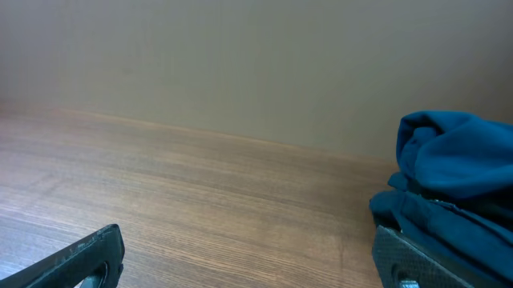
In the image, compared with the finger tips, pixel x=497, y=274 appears lower.
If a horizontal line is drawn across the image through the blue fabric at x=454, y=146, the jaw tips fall below it.
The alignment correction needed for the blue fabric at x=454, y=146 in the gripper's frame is 22cm to the right and 5cm down.
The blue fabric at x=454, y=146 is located 29cm from the end effector's fingertips.
